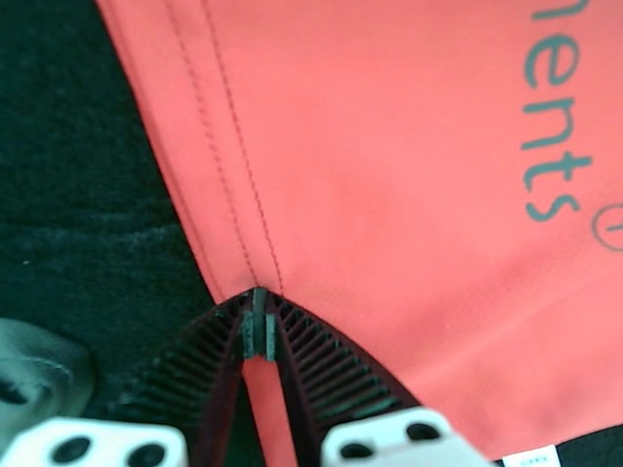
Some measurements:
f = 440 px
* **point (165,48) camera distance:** 99 millimeters
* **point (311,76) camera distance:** 106 millimeters
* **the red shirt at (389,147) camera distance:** 115 millimeters
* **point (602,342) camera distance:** 149 millimeters
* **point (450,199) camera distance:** 124 millimeters
